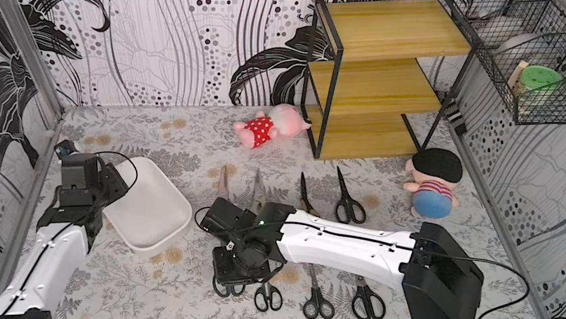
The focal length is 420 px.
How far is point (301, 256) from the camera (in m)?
0.589
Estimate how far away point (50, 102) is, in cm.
121.8
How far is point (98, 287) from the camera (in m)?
0.902
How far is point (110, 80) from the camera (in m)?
1.197
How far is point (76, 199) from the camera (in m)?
0.673
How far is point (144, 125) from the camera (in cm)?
120.0
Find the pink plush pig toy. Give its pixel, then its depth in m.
(285, 119), 1.118 m
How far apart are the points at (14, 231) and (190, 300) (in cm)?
49.6
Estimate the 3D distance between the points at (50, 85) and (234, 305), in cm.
79.2
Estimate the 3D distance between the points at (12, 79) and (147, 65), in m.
0.341
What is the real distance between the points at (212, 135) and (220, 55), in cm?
22.2
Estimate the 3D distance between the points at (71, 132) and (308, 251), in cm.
85.9
